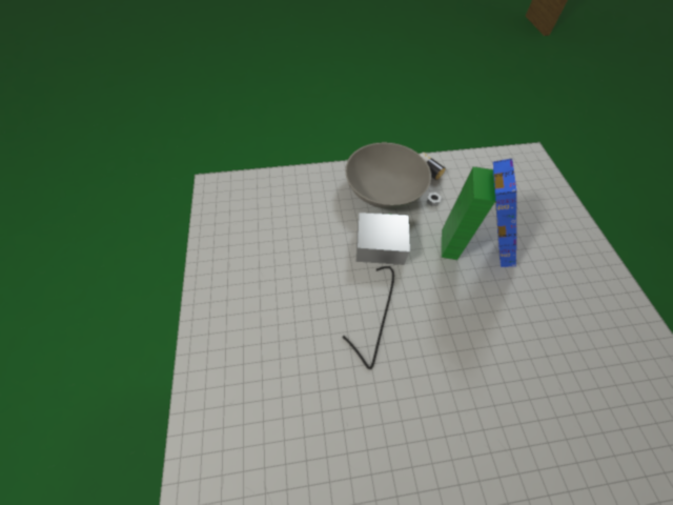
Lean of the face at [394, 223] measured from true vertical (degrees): 90
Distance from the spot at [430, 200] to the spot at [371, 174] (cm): 14.4
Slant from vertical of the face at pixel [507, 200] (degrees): 0
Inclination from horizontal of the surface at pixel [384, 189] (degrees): 0
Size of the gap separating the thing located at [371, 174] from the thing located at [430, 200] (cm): 2.3
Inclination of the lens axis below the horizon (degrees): 58
